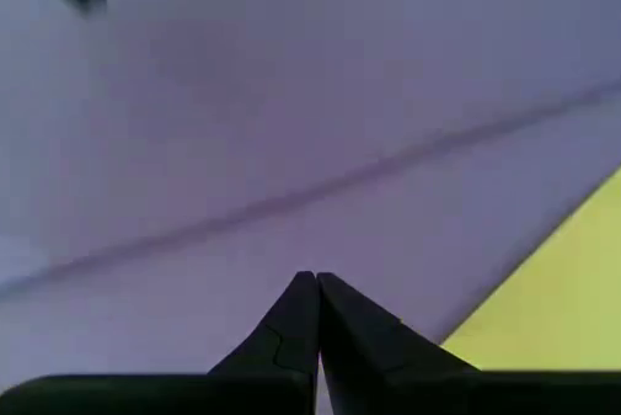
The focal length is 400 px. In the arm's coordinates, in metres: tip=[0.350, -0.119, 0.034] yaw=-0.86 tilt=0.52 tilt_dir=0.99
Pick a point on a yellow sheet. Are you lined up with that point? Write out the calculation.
Yellow sheet: pixel (582, 313)
Spot straight below the gripper: (331, 289)
Gap right in the image ≈ 0.088 m
Gap up in the image ≈ -0.008 m
Image right, in the arm's axes = (cos(yaw), sin(yaw)) = (cos(-0.86), sin(-0.86)) = (0.652, -0.758)
Image up, in the arm's axes = (-sin(yaw), cos(yaw)) = (0.758, 0.652)
Move = gap right · image right + gap up · image up = 0.088 · (0.652, -0.758) + (-0.008) · (0.758, 0.652) = (0.051, -0.072) m
New position = tip + move = (0.350, -0.119) + (0.051, -0.072) = (0.401, -0.191) m
Distance to move = √(0.051² + (-0.072)²) = 0.088 m
Lined up (within 0.02 m)? 0.088 ≥ 0.02, so no
